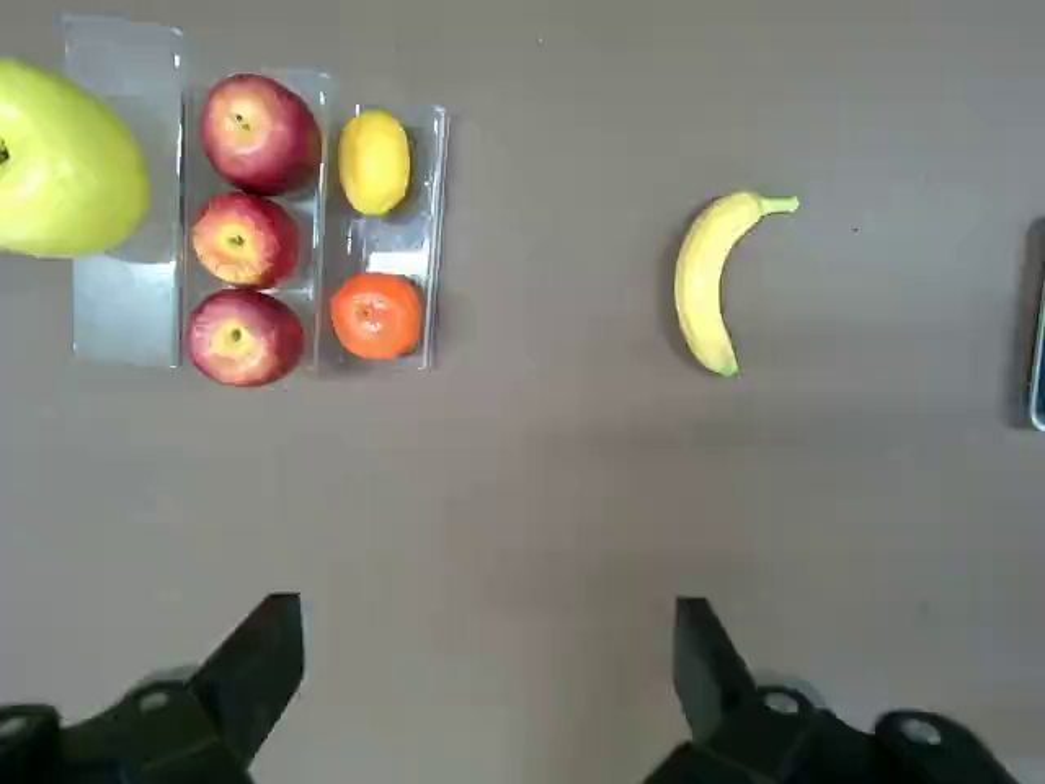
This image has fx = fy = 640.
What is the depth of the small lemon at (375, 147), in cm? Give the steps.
Physical size ≈ 8.4 cm
Edges: (375, 110), (375, 216)
Size in the image = 216 − 110 = 106 px
Distance from the camera = focal length × physical size ÷ size in the image = 640 × 8.4 ÷ 106 = 50.7 cm
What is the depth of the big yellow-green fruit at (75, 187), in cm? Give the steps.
Physical size ≈ 10.4 cm
Edges: (75, 84), (75, 255)
Size in the image = 255 − 84 = 171 px
Distance from the camera = focal length × physical size ÷ size in the image = 640 × 10.4 ÷ 171 = 38.9 cm
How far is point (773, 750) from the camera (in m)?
0.085
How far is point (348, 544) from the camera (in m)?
0.642
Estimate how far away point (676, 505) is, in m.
0.633
